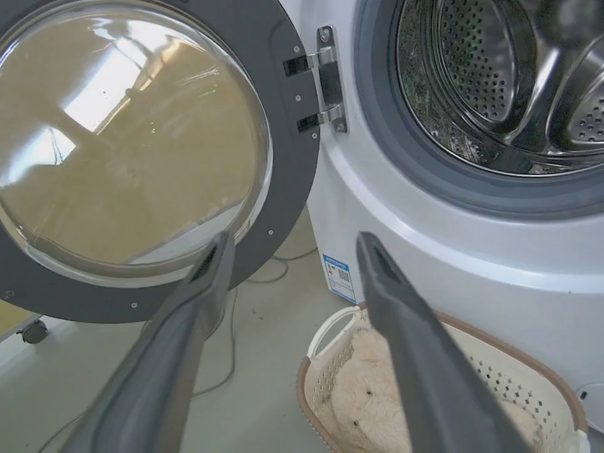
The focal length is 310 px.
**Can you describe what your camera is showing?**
I see my two gripper fingers in front of a white front-loading washing machine with its round door open, and a light-coloured basket holding something beige and soft on the floor below.

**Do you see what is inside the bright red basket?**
The basket is cream-coloured rather than red, and it holds something beige and soft.

**Depth estimate for the washing machine door at (121, 145), please. Answer in centimetres. Format: JSON**
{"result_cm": 31.3}

**How far apart, point to point, are the washing machine door at (121, 145) and pixel (279, 182), in centimetres? Format: JSON**
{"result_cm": 19.8}

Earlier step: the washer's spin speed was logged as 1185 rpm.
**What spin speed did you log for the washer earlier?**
1185 rpm

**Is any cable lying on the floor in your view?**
Yes, a thin grey cable runs across the floor.

